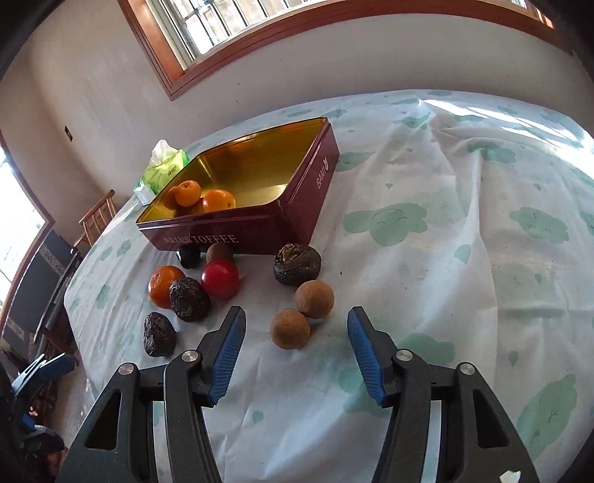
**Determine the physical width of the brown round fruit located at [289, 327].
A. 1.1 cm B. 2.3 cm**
B

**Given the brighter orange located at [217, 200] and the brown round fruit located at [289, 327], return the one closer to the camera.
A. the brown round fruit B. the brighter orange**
A

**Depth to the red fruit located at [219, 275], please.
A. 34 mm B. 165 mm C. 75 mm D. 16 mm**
B

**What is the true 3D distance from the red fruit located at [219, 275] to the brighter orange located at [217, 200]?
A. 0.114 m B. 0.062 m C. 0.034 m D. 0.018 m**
A

